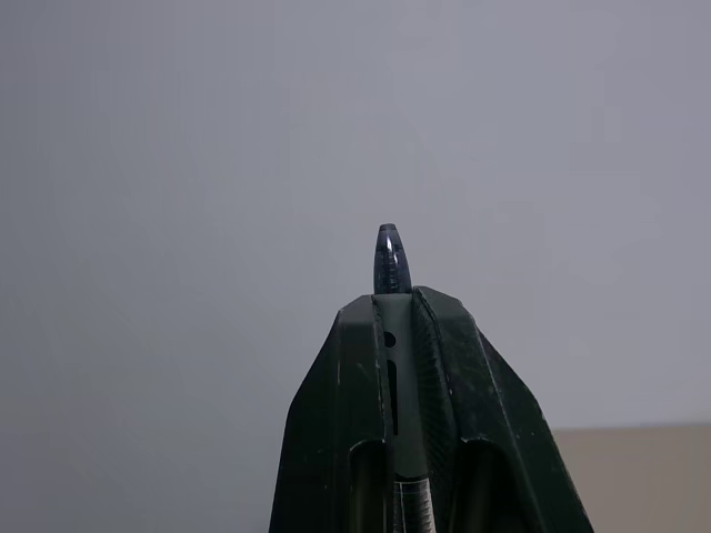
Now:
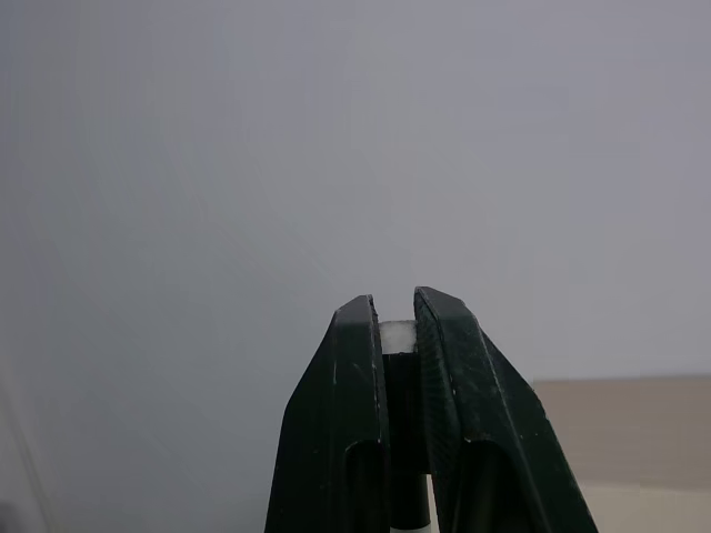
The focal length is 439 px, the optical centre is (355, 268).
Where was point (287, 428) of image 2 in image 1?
on the gripper
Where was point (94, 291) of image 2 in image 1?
[63, 337]
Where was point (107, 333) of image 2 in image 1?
[73, 381]
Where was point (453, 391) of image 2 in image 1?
on the gripper
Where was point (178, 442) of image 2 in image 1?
[146, 497]
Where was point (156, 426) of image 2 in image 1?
[122, 480]
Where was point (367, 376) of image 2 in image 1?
on the gripper
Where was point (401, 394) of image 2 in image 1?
moved
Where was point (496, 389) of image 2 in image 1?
on the gripper
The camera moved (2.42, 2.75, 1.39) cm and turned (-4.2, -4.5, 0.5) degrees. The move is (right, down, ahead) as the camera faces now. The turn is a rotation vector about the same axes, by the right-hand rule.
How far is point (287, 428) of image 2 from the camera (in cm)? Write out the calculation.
Match in image 1: it moves with the camera, so can't triangulate
Depth by eye ~ 6.4 cm
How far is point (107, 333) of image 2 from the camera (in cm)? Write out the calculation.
Match in image 1: (73, 381)
Lens distortion: small
Corrected for the turn = (73, 381) rotated by (4.2, 4.5, -0.5) degrees = (124, 345)
Parallax in x = 124 - 107 = 17 px
Pixels from centre = 124 - 355 = -231 px
Depth = (focal length * move right - pixels from centre * move ahead) / parallax = (439 * 2.42 - (-231) * 1.39) / 17 = (1062.38 - (-321.09)) / 17 = 1383.47 / 17 = 81.4 cm
